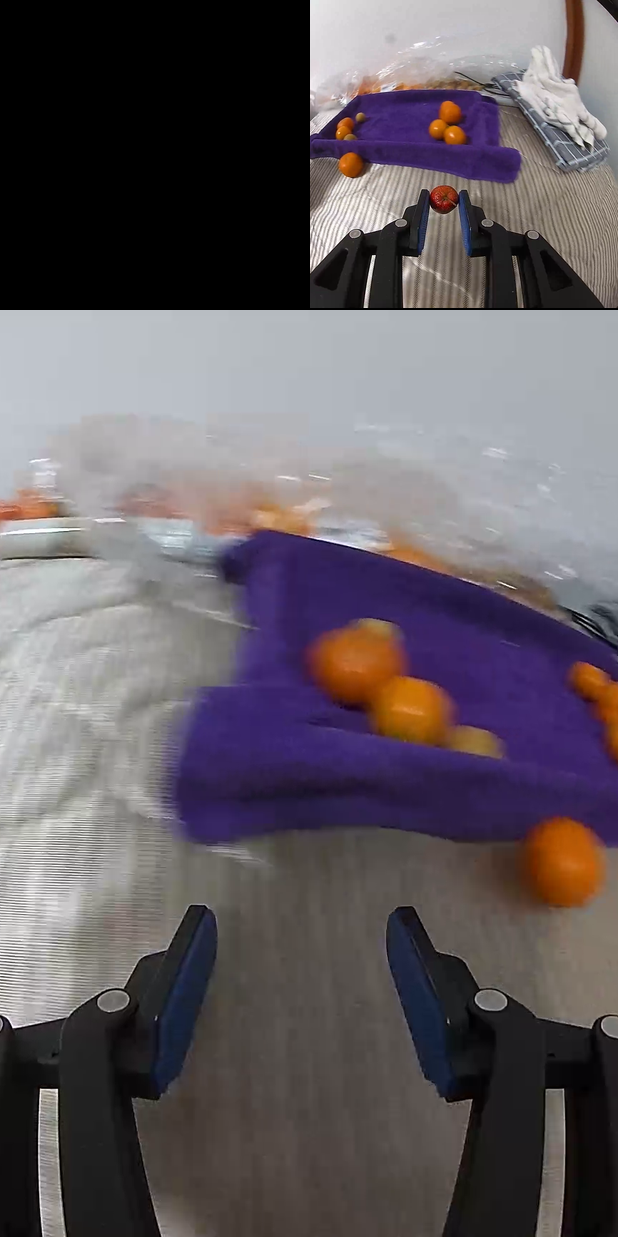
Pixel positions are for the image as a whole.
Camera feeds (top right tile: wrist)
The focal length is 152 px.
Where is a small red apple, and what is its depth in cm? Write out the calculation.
Pixel: (443, 199)
Edge pixels: (444, 185), (444, 214)
Apparent size = 214 - 185 = 29 px
True size ≈ 2.2 cm
Distance from the camera = focal length × true size / apparent size = 152 × 2.2 / 29 = 11.5 cm
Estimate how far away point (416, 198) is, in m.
0.180
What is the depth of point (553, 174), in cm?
19.2
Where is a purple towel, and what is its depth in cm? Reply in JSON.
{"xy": [404, 126], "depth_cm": 28.7}
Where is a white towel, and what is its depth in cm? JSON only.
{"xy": [557, 91], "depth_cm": 21.5}
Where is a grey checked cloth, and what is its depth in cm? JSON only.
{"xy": [571, 140], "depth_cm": 21.0}
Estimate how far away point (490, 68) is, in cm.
34.7
